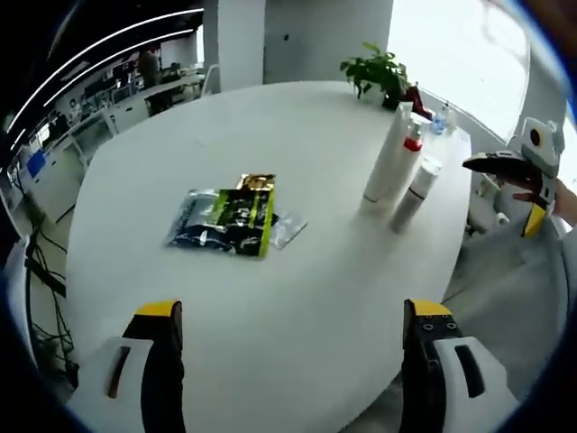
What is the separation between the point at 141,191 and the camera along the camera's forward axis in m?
0.31

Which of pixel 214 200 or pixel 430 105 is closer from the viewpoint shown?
pixel 214 200

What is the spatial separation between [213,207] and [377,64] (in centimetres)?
95.8

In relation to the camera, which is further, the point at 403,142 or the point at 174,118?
the point at 174,118

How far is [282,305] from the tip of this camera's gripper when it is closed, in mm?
95

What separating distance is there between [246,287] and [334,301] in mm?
106

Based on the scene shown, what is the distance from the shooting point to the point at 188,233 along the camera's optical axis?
0.26 m

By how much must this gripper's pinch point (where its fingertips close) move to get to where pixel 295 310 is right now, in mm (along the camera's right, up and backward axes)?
(6, -57, -75)

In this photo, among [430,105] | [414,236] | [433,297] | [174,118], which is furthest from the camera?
[430,105]

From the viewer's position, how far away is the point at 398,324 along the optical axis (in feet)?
0.61

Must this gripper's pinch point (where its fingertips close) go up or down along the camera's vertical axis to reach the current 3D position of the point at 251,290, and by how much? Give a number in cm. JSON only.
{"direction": "down", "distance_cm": 3.7}

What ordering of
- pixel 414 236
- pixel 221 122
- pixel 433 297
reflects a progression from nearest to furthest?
pixel 433 297, pixel 414 236, pixel 221 122

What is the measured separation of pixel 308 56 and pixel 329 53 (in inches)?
15.16

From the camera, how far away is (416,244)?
10.48 inches

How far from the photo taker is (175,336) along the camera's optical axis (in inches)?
2.53

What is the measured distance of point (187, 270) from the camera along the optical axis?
220 mm

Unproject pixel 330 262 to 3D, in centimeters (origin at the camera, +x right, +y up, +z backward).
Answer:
(5.0, -6.0, -24.4)

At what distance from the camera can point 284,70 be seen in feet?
8.64

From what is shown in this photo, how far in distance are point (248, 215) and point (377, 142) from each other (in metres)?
0.44

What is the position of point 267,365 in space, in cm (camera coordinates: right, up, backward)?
(-2.7, -15.7, -15.6)

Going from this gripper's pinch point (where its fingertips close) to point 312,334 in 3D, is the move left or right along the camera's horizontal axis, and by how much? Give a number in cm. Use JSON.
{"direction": "right", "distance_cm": 2.4}

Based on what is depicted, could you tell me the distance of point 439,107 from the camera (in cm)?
143.5

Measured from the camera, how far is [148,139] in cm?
48.3

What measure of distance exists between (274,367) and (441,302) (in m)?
0.25

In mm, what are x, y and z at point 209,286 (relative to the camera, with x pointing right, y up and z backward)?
(-103, -86, -210)

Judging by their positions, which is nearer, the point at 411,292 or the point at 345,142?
the point at 411,292

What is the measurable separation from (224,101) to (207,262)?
0.78m
